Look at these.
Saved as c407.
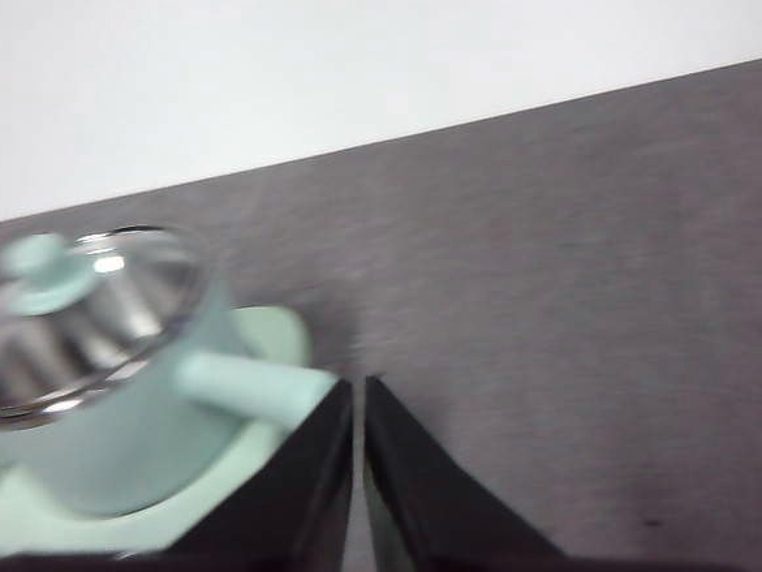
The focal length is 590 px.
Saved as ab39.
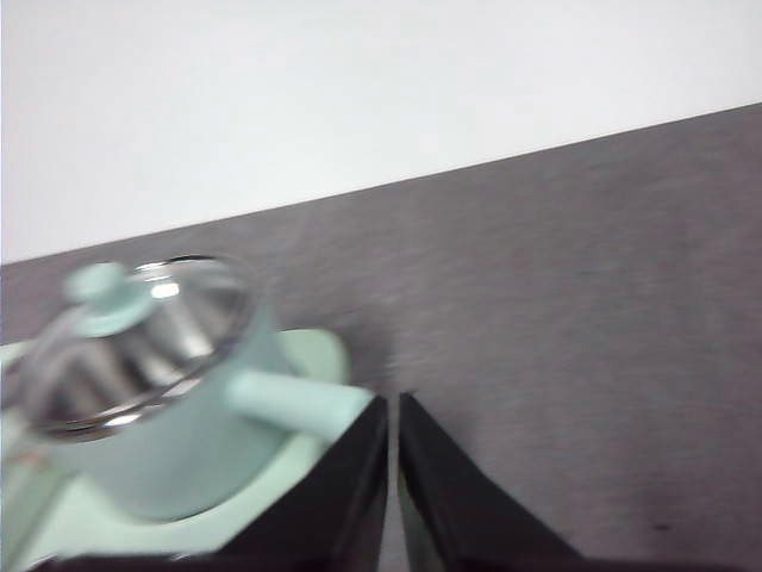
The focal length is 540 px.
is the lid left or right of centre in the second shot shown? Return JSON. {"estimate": "left"}
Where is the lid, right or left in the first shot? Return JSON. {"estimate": "left"}
